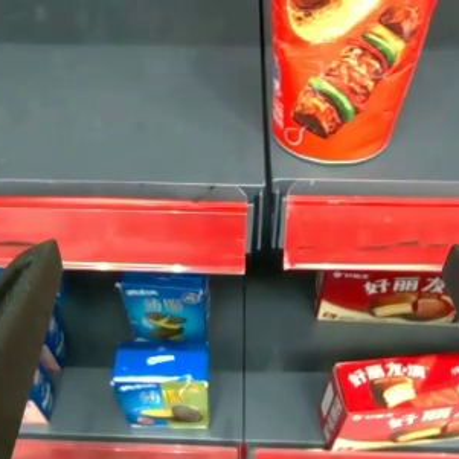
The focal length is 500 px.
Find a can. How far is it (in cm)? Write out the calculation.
Position in the image: (346, 40)
Opposite edges: (273, 81), (409, 81)
Apparent size = 409 − 273 = 136 px
True size ≈ 6.4 cm
Depth = focal length × true size ÷ apparent size = 500 × 6.4 ÷ 136 = 23.5 cm
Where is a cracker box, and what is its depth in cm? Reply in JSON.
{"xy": [410, 398], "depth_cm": 50.1}
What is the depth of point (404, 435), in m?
0.543
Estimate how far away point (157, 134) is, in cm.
28.3
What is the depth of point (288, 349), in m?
0.647
